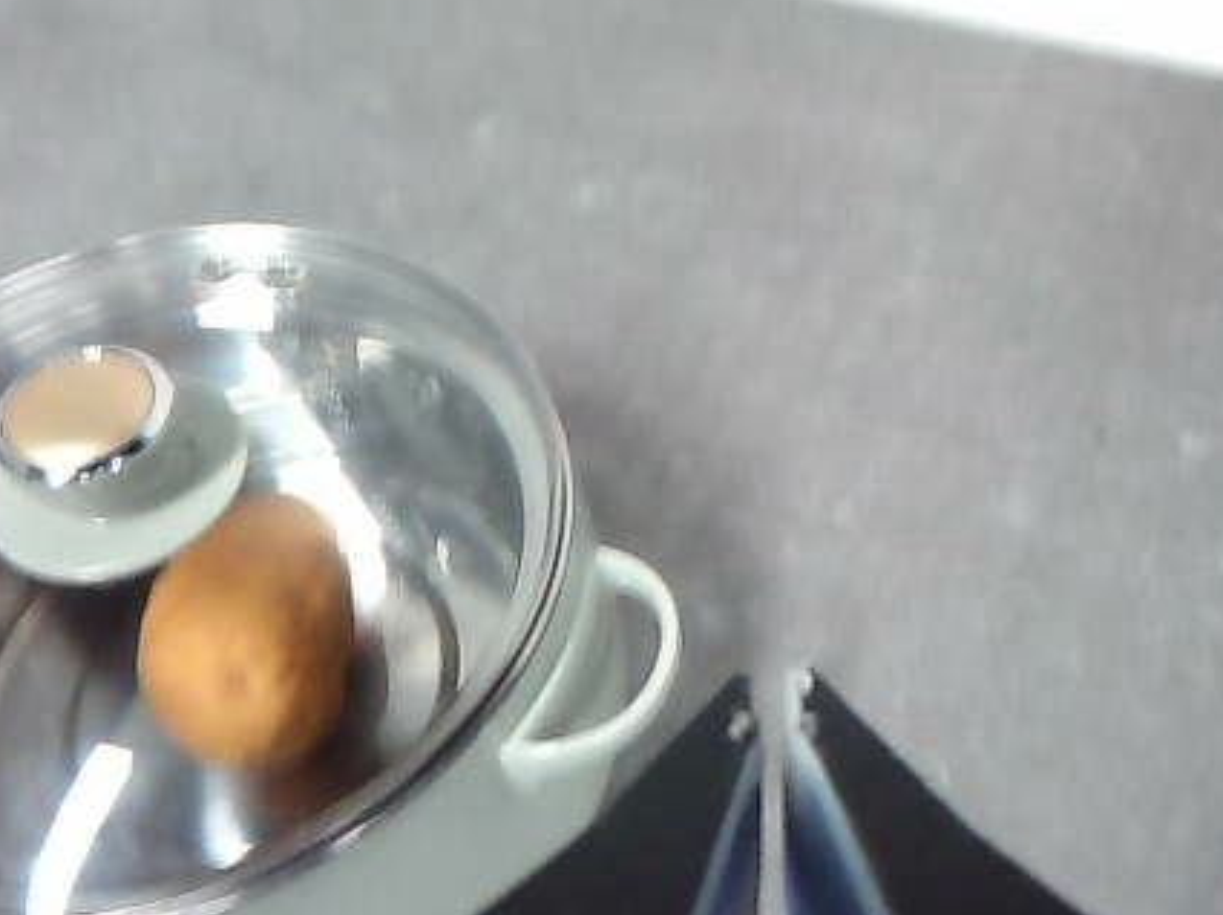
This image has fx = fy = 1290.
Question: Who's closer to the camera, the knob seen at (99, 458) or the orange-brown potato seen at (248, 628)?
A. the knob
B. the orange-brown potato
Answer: A.

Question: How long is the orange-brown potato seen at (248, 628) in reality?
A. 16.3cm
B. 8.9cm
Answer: B.

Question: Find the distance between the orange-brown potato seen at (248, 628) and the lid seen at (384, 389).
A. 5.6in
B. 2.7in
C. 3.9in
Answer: C.

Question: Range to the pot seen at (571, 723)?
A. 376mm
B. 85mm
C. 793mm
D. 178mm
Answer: A.

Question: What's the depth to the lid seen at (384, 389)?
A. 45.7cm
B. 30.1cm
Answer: A.

